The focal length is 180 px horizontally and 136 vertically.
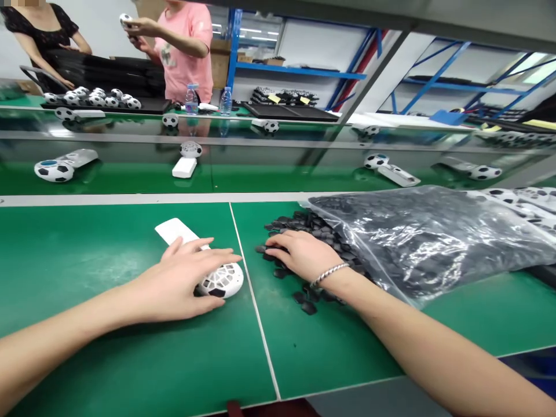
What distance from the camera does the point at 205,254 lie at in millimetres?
214

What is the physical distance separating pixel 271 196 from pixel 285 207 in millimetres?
52

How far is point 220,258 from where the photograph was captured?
212mm

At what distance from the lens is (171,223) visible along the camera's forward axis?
0.868 ft

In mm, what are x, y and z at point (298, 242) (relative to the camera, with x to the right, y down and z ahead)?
(25, 61, 266)

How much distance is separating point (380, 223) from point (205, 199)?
327mm

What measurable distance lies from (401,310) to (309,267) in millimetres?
97

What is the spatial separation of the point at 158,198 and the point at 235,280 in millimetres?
271

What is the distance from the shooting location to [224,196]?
0.401 meters

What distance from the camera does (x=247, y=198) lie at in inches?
16.12

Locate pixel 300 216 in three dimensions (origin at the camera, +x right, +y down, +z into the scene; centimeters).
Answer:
(4.4, 2.1, 41.7)

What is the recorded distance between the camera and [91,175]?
367 millimetres

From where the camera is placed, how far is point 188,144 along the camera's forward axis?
46.0 centimetres

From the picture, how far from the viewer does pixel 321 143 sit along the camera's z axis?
218.3 centimetres

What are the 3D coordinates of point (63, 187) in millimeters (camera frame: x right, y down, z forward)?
(-508, -69, 308)

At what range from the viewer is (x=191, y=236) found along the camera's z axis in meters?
0.255
